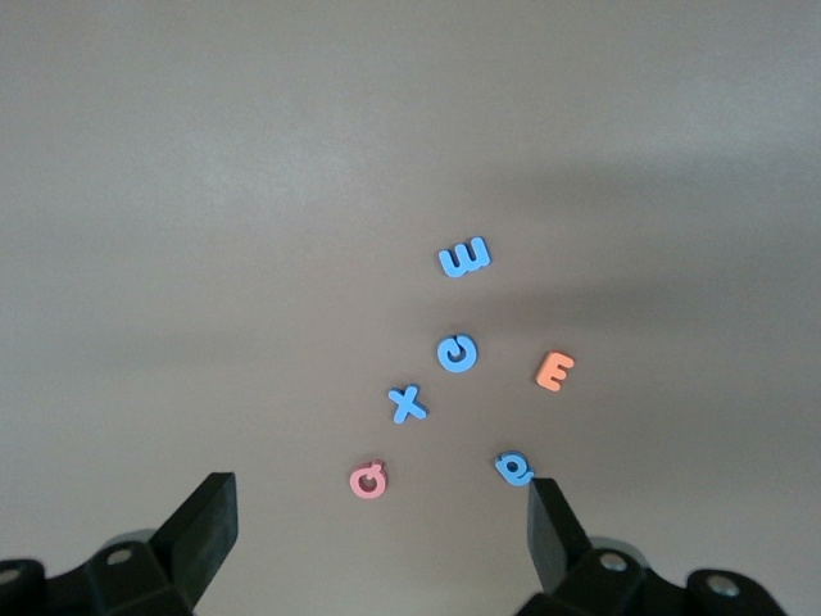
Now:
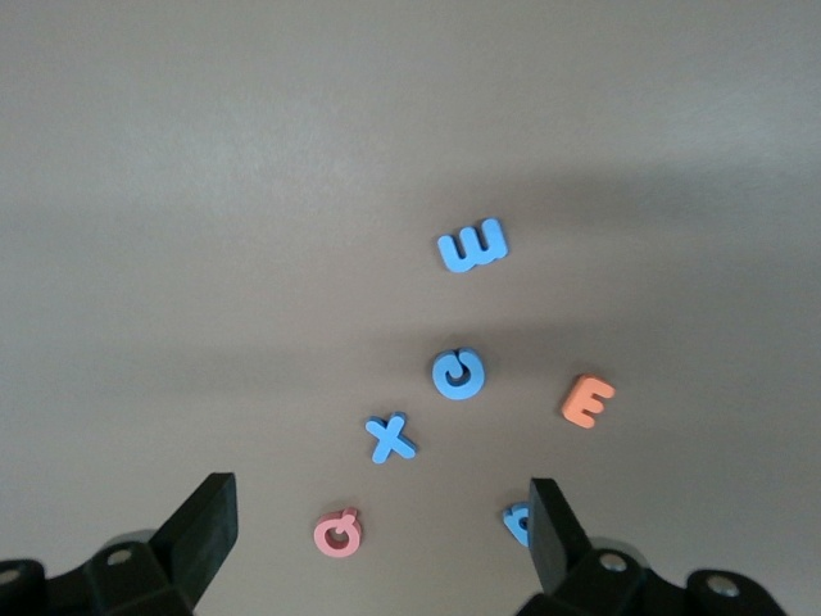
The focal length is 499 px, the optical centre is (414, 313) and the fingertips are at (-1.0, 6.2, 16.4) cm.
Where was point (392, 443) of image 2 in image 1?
[408, 408]
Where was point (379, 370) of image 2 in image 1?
[395, 350]
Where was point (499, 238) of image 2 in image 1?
[484, 251]
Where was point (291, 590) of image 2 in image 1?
[332, 527]
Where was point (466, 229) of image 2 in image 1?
[459, 245]
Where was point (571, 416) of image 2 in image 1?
[542, 382]
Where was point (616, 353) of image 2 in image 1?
[575, 334]
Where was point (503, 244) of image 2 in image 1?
[487, 256]
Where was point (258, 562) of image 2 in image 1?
[305, 505]
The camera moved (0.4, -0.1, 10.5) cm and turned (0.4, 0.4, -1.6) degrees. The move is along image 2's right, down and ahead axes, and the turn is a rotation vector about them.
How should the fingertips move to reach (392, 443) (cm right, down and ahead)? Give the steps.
In image 1: (408, 408)
Lens distortion: small
Corrected for the turn = (408, 408) rotated by (-0.4, -0.4, 1.6) degrees = (402, 411)
Shift in y = 411 - 443 = -32 px
Pixels from centre = 411 - 313 = 98 px
Depth = (focal length * move down - pixels from centre * move ahead) / shift = (499 * (-0.1) - 98 * 10.5) / (-32) = (-49.9 - 1029) / (-32) = -1078.9 / (-32) = 33.7 cm
Right of the camera = (x - centre x) * depth / focal length = (392 - 414) * 33.7 / 499 = -1.5 cm
Down from the camera = (y - centre y) * depth / focal length = (443 - 313) * 33.7 / 499 = 8.8 cm
From the fingertips = (right, down, depth) - fingertips = (-1.5, 8.8, 33.7) - (-1.0, 6.2, 16.4) = (-0.5, 2.6, 17.3) cm
Between the fingers? no
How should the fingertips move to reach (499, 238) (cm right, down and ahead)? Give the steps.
In image 1: (484, 251)
Lens distortion: small
Corrected for the turn = (484, 251) rotated by (-0.4, -0.4, 1.6) degrees = (482, 257)
Shift in y = 257 - 238 = 19 px
Pixels from centre = 257 - 313 = -56 px
Depth = (focal length * move down - pixels from centre * move ahead) / shift = (499 * (-0.1) - (-56) * 10.5) / 19 = (-49.9 - (-588)) / 19 = 538.1 / 19 = 28.3 cm
Right of the camera = (x - centre x) * depth / focal length = (499 - 414) * 28.3 / 499 = 4.8 cm
Down from the camera = (y - centre y) * depth / focal length = (238 - 313) * 28.3 / 499 = -4.3 cm
From the fingertips = (right, down, depth) - fingertips = (4.8, -4.3, 28.3) - (-1.0, 6.2, 16.4) = (5.8, -10.5, 11.9) cm
Between the fingers? no
